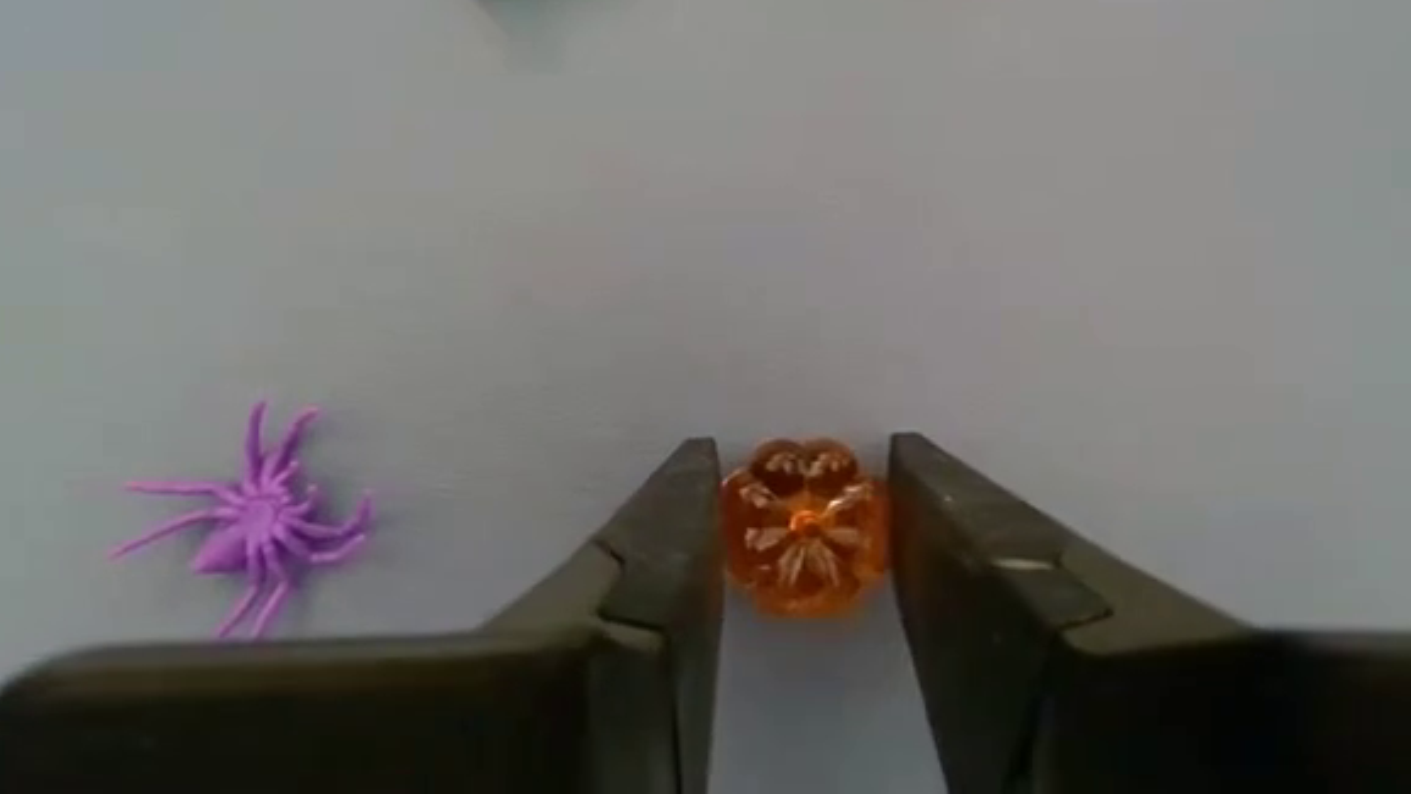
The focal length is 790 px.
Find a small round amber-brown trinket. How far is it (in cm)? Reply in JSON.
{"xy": [806, 511], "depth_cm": 10.0}
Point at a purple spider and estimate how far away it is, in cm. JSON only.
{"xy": [269, 528], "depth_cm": 10.4}
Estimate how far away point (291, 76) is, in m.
0.117
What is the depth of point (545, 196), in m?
0.114
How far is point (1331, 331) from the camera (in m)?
0.111
